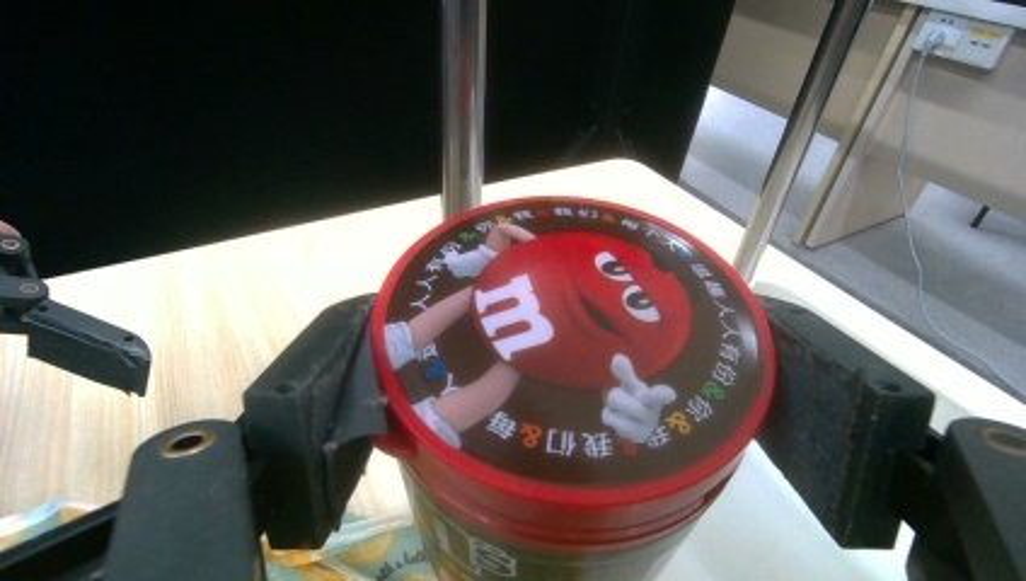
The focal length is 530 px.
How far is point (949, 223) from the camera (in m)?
1.707
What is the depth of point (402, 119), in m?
0.933
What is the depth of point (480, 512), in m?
0.070
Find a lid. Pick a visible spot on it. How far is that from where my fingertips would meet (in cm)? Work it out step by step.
Where the fingertips would meet: pixel (553, 320), depth ≈ 11.2 cm
Lid: pixel (569, 328), depth ≈ 7.9 cm
Forward = object depth − fingertip depth = 7.9 − 11.2 = -3.3 cm
Right of the fingertips ≈ 0.0 cm
Down from the fingertips ≈ -0.1 cm
Straight-line distance = √(forward² + right² + down²) = √((-3.3)² + 0.0² + (-0.1)²) = 3.3 cm
